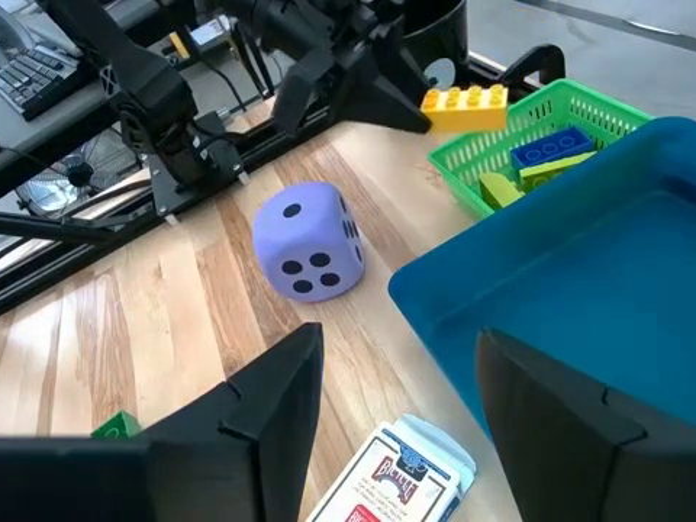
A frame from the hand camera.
State the gripper-frame displacement from the fingertips to the blue brick at pixel (566, 144). Use cm. Digits only. Use signs: + is right and down and forward.

18.1, -0.7, 34.3

What's the vertical misalignment between the gripper heading and the yellow brick at pixel (463, 110), seen in the wrist cam, in cm? Digits only. Positive means down.

-3.9

Would a 10 centimetres advance of the TCP along its approach vector fall short of the blue bin at pixel (643, 267)?

yes

How far ahead, along the approach direction, is the purple die from the gripper fingers, in cm? Digits only.

26.8

Left/right offset of the yellow brick at pixel (463, 110) with respect to the end effector, in cm? Digits only. Count right as positive.

6.9

